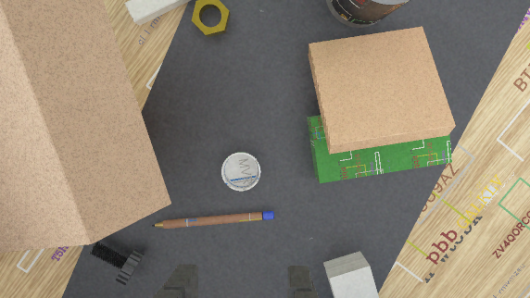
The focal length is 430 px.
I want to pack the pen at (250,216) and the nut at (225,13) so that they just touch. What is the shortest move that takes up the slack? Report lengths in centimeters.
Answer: about 14.5 centimeters
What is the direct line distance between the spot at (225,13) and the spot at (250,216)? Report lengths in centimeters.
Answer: about 16.2 centimeters
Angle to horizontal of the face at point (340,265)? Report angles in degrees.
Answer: about 90°
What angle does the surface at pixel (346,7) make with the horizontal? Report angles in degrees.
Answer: about 90°
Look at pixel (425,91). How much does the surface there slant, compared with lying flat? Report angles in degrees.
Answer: about 30°
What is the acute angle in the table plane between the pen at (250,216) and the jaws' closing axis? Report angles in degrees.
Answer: about 5°
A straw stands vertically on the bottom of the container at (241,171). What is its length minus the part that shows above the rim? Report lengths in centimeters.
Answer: about 1.1 centimeters
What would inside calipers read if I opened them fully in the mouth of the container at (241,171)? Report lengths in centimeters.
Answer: about 2.9 centimeters
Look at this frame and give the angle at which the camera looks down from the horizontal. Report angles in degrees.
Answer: about 84°
